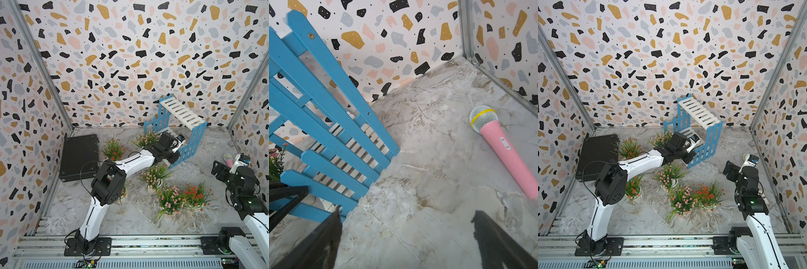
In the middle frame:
<question>Give me the fingertip distance to the pink toy microphone seen at (508, 153). I need it in centimeters. Leave out the unit.</question>
<answer>23.6</answer>
